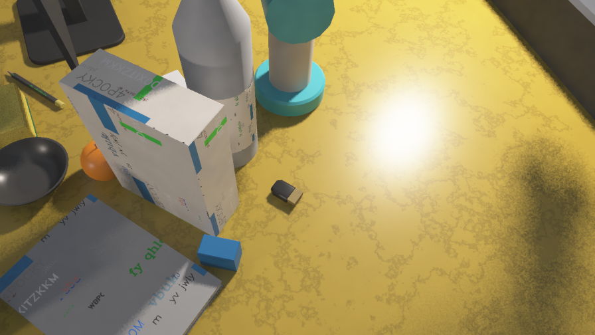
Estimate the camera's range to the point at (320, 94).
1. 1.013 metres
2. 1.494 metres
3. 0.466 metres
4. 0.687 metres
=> 4
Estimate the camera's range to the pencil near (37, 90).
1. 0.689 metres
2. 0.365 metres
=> 1
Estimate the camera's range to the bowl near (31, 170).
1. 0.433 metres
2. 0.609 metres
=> 2
